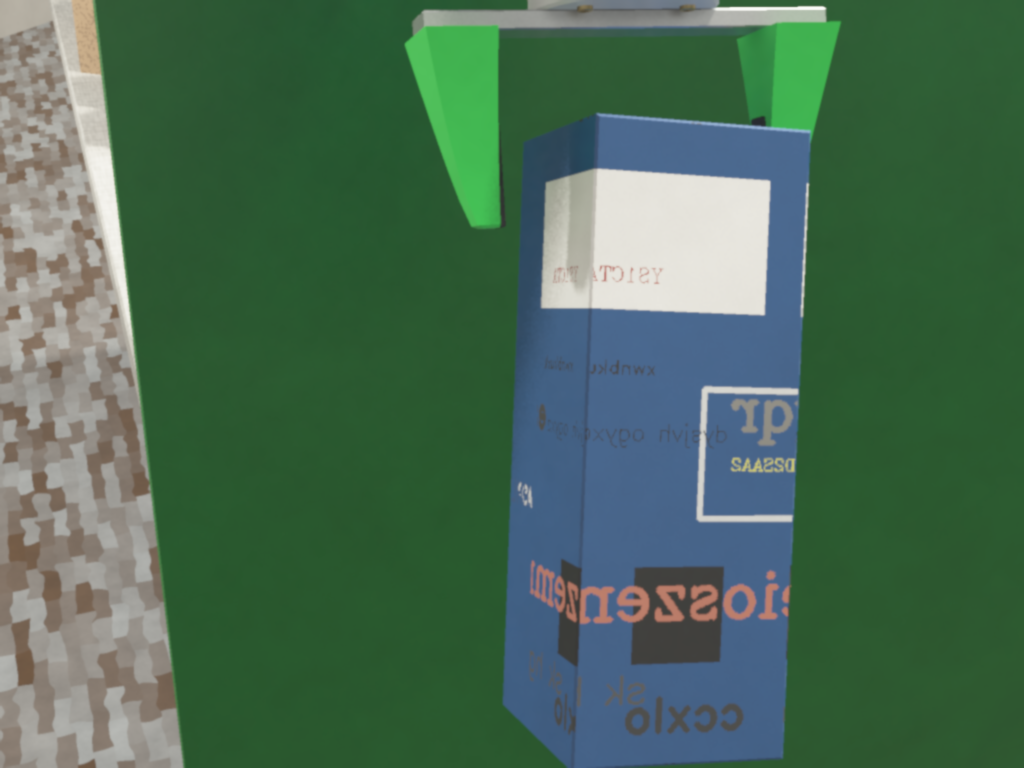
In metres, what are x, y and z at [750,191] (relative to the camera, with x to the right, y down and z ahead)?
(0.072, -0.058, 0.431)

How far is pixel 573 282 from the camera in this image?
0.433 meters

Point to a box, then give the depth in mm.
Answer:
(655, 439), 427 mm

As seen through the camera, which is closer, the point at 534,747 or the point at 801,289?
the point at 801,289

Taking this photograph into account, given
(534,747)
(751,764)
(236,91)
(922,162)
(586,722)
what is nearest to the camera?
(586,722)

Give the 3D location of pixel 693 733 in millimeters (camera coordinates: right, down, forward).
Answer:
(55, 106, 435)

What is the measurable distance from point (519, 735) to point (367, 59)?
1.318 ft

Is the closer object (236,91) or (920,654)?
(236,91)

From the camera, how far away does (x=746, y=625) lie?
1.436ft

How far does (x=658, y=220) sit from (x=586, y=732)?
15.3 cm

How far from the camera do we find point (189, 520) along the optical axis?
0.681 m

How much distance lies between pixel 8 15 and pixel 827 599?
14.576ft

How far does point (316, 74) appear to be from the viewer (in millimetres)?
602

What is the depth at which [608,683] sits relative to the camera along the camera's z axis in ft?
1.398

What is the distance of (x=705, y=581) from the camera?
1.421 feet

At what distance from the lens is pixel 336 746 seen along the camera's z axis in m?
0.776

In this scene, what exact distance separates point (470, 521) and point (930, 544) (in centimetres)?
29.5

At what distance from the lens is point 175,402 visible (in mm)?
650
